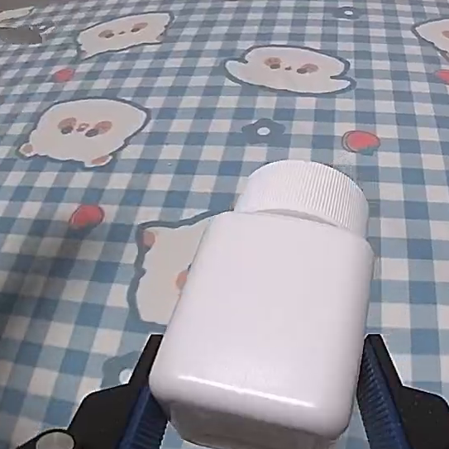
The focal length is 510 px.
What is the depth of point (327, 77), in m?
0.396
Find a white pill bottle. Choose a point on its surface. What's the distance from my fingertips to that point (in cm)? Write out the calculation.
Where the fingertips would meet: pixel (274, 364), depth ≈ 12.9 cm
White pill bottle: pixel (270, 327), depth ≈ 9.7 cm
Ahead = object depth − fingertip depth = 9.7 − 12.9 = -3.2 cm
Right of the fingertips ≈ -0.1 cm
Down from the fingertips ≈ -1.7 cm
Total distance = √(ahead² + right² + down²) = √((-3.2)² + (-0.1)² + (-1.7)²) = 3.6 cm
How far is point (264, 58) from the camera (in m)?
0.422
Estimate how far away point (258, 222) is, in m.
0.111
